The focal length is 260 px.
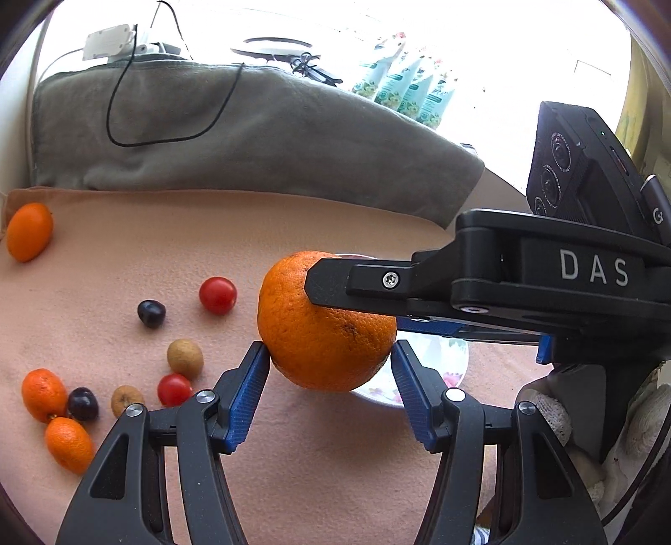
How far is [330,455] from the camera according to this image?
147mm

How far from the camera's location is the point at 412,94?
47.3 centimetres

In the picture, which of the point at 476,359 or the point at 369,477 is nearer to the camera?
the point at 369,477

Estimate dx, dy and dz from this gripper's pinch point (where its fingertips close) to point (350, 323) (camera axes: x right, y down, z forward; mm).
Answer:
(8, -17, -28)

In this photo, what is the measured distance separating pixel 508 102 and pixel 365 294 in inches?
74.34

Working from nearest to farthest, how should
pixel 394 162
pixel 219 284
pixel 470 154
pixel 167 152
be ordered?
pixel 219 284, pixel 167 152, pixel 394 162, pixel 470 154

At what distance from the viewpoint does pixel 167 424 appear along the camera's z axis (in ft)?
0.200

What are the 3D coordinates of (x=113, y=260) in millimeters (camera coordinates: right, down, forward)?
(-224, -18, 196)

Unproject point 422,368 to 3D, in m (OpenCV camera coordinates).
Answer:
(0.036, 0.035, 0.092)

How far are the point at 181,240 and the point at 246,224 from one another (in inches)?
3.47

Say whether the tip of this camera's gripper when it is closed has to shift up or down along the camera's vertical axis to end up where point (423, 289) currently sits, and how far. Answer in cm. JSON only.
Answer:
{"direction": "up", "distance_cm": 3.2}

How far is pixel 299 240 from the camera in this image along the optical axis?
0.325 meters

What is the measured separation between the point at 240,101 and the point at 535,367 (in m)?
0.558

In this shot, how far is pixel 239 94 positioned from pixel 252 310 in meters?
0.260

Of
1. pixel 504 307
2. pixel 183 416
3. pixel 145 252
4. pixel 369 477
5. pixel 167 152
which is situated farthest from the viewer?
pixel 167 152

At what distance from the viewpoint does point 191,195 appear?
0.312 meters

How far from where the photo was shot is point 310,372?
0.348ft

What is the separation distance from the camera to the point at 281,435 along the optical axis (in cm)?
14.9

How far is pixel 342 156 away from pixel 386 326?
31.5 cm

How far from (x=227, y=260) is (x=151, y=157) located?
18.7 centimetres

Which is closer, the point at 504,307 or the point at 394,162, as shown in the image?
the point at 504,307

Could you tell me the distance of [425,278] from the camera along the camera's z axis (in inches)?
2.52

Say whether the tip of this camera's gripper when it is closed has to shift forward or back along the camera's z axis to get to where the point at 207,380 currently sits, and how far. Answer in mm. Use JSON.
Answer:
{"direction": "forward", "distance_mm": 30}

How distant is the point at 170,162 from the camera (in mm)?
261

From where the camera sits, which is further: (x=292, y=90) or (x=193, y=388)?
(x=292, y=90)

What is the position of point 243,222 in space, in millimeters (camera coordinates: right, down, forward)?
(-112, -71, 310)

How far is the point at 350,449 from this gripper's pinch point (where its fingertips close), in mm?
91
